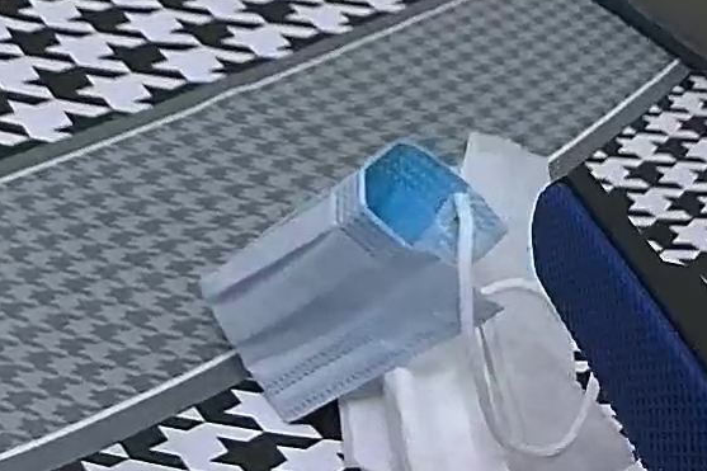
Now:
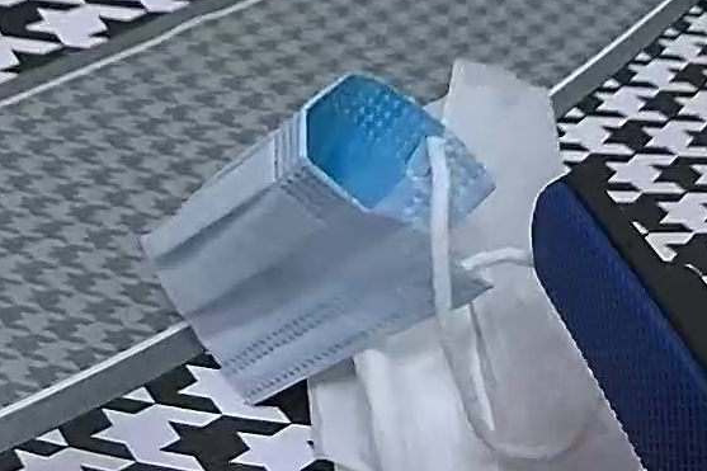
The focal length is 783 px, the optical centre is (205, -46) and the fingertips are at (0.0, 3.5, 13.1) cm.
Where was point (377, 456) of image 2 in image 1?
[404, 458]
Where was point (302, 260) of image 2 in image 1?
[349, 292]
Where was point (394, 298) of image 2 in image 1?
[425, 322]
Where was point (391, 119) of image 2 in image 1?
[425, 179]
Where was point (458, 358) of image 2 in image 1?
[477, 371]
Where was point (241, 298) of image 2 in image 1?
[291, 327]
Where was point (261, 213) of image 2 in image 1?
[319, 251]
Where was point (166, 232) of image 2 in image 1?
[228, 272]
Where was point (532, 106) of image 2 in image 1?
[533, 171]
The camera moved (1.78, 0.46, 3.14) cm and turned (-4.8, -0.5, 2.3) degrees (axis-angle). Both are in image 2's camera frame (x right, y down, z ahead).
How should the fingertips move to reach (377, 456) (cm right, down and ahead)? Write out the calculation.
Same point in image 1: (404, 458)
Lens distortion: too large to triangulate
Estimated depth ≈ 12.0 cm
Right of the camera ≈ 3.2 cm
Down from the camera ≈ 9.2 cm
Offset = (right, down, depth) - fingertips = (3.2, 9.2, 12.0) - (0.0, 3.5, 13.1) = (3.2, 5.7, -1.1) cm
Between the fingers? no
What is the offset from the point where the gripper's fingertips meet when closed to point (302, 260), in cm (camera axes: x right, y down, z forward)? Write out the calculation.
Same point in image 1: (349, 292)
Lens distortion: too large to triangulate
Estimated depth ≈ 12.4 cm
Right of the camera ≈ 1.6 cm
Down from the camera ≈ 5.2 cm
Offset = (right, down, depth) - fingertips = (1.6, 5.2, 12.4) - (0.0, 3.5, 13.1) = (1.6, 1.7, -0.7) cm
Between the fingers? maybe
